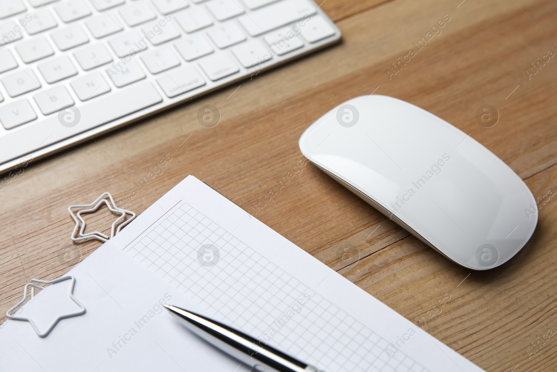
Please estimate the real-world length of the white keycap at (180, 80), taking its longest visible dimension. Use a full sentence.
Measured along its longest side, the white keycap at (180, 80) is about 21 mm.
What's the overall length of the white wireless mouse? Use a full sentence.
A ruler laid along the white wireless mouse would read about 104 mm.
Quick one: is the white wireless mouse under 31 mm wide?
no
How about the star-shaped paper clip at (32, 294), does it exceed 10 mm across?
yes
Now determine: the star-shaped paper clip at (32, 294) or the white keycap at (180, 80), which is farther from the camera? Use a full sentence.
Comparing how far the star-shaped paper clip at (32, 294) and the white keycap at (180, 80) are from the camera, the farther is the white keycap.
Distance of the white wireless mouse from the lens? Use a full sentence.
The estimated depth of the white wireless mouse from the camera is 243 mm.
